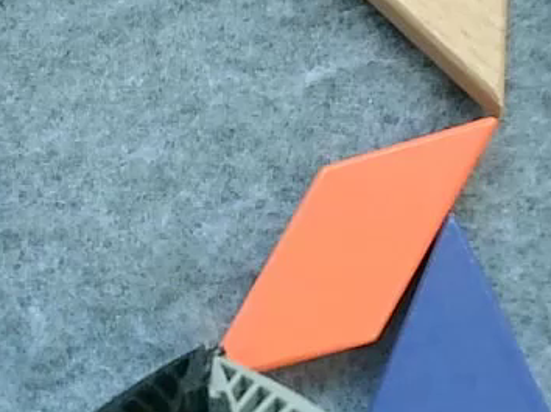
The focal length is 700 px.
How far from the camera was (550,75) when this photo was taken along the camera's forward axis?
145 mm

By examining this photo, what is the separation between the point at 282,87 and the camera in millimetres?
153

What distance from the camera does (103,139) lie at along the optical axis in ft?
0.513

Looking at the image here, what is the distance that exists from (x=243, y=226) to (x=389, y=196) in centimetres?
3.2

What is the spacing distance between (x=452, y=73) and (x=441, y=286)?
4.3cm

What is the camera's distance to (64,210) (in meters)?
0.154

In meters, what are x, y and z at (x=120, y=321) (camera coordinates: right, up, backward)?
(-0.033, -0.024, -0.146)

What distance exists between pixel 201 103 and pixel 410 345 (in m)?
0.069

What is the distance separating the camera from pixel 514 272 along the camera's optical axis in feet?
0.447

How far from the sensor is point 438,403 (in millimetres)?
124

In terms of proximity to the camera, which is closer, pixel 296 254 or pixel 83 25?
pixel 296 254

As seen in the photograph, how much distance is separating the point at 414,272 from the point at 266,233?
0.103 feet

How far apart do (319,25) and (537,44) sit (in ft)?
0.145

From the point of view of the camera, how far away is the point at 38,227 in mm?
154

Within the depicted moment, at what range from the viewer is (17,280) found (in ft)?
0.498

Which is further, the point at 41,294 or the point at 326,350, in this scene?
the point at 41,294

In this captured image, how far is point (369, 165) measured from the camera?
13.6 centimetres

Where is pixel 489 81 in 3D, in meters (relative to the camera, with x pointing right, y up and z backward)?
(0.040, 0.023, -0.137)

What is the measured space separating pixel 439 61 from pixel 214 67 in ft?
0.156

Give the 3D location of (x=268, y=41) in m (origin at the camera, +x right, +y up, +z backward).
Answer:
(-0.002, 0.036, -0.156)

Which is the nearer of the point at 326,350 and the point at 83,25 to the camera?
the point at 326,350
